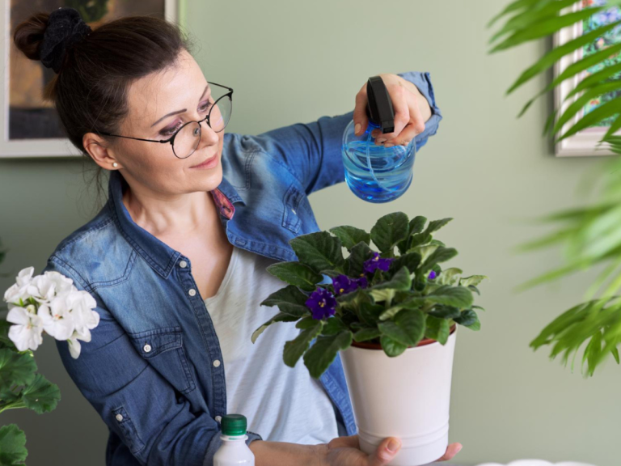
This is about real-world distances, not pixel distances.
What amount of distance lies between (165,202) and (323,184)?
0.36 meters

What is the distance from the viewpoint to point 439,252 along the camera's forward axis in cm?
84

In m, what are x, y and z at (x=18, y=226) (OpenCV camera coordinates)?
(-0.83, -0.02, 1.80)

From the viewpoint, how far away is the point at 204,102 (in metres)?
1.25

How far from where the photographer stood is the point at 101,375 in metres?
1.22

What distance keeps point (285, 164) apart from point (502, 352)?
66 centimetres

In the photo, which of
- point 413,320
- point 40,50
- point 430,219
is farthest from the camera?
point 430,219

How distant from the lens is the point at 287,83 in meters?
1.57

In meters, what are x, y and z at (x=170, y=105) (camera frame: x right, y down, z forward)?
(-0.26, -0.24, 1.20)

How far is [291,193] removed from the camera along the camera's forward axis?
141 cm

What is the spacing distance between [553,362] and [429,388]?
730mm

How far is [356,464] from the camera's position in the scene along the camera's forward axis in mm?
945

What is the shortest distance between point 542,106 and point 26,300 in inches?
44.2

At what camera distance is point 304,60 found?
155cm

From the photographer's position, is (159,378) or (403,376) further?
(159,378)

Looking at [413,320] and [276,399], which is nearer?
[413,320]

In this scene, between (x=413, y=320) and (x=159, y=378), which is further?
(x=159, y=378)

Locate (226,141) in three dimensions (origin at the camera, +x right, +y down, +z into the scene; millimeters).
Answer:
(-192, -207, 1463)

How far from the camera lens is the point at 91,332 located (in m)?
1.24

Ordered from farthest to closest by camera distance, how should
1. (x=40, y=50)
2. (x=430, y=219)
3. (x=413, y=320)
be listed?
(x=430, y=219), (x=40, y=50), (x=413, y=320)

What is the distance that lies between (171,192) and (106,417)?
18.1 inches

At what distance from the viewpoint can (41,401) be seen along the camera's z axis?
3.00 feet

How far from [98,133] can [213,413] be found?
61 cm
